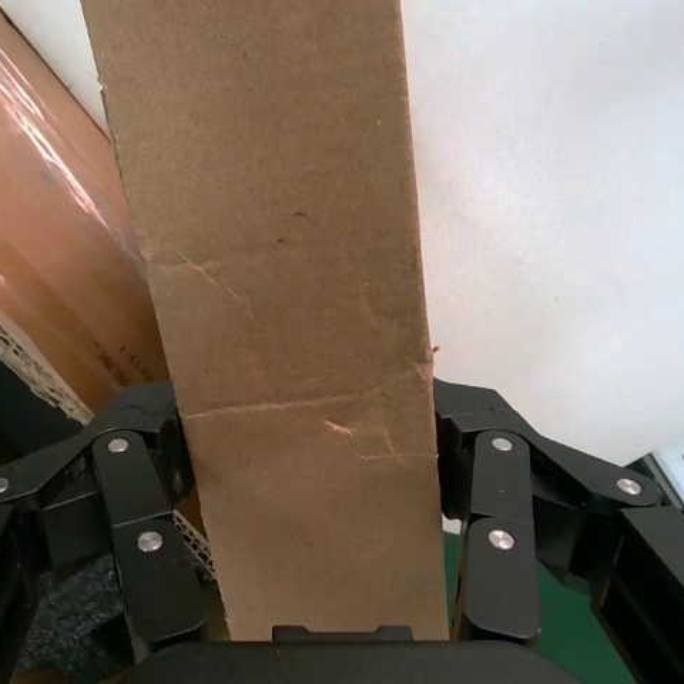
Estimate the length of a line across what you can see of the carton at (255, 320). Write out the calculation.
Physical size ~ 5.3 cm
Opposite edges: (160, 329), (425, 305)
Apparent size = sqrt((425 - 160)**2 + (329 - 305)**2) = 266 px
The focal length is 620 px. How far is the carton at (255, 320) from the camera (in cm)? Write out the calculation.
Distance = focal length * physical size / apparent size = 620 * 5.3 / 266 = 12.4 cm
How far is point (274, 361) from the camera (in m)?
0.126
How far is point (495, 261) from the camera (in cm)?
38.3
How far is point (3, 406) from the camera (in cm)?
48.7
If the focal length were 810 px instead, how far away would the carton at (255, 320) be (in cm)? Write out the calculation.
Distance = focal length * physical size / apparent size = 810 * 5.3 / 266 = 16.1 cm
